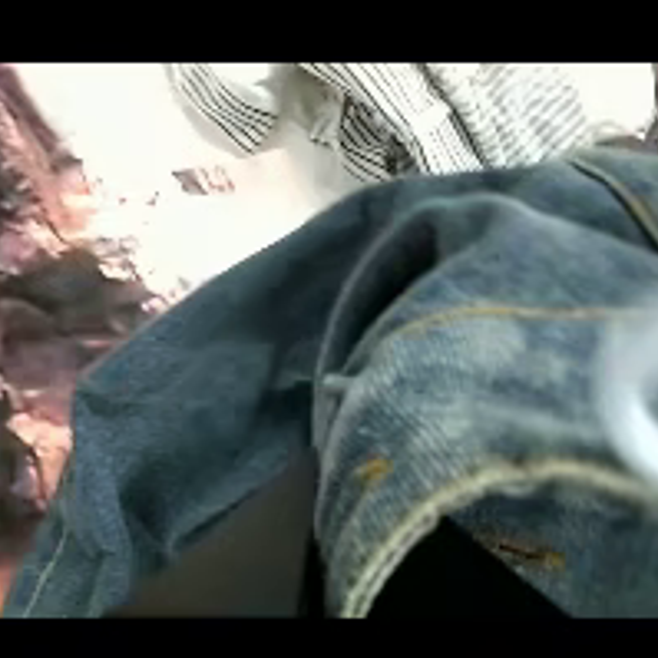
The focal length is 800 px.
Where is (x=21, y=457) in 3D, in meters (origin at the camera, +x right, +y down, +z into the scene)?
(-0.127, 0.053, 0.324)

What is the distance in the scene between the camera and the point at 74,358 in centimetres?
33.8

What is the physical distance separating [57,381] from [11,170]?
9.4 centimetres

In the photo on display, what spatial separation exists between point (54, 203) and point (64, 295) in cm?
4.2

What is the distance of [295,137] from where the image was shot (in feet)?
1.277

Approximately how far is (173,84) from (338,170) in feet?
0.288

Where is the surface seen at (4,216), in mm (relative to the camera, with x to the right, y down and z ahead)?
(-139, -48, 340)

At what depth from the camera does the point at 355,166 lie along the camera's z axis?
1.296 feet

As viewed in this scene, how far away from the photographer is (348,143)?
1.298 ft

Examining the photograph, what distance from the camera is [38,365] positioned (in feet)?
1.094

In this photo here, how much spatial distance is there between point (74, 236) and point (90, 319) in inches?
1.48

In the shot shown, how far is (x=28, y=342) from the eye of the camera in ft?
1.096

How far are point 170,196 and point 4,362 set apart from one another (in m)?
0.104

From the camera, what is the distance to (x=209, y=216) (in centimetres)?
36.9

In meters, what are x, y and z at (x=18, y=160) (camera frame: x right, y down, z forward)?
(-0.135, -0.073, 0.345)

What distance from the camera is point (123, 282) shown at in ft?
1.151

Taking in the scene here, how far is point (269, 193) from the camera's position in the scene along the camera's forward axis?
0.380 m

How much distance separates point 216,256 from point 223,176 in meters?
0.039
